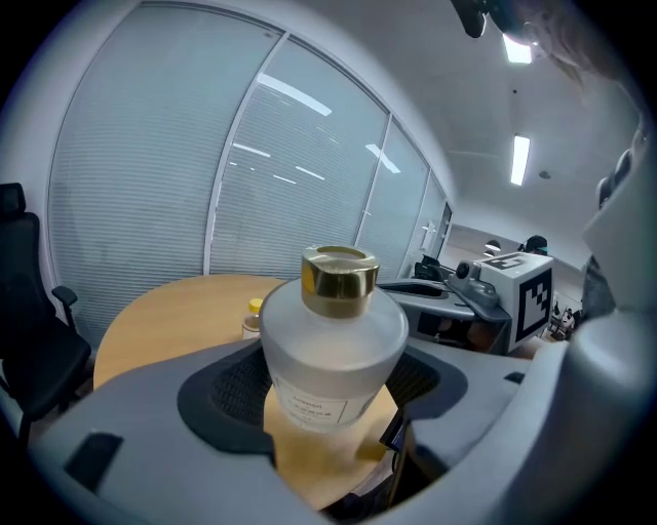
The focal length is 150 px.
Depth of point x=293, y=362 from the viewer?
about 5 cm
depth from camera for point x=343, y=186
about 108 cm
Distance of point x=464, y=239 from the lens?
about 313 cm
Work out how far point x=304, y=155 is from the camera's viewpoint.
about 84 cm
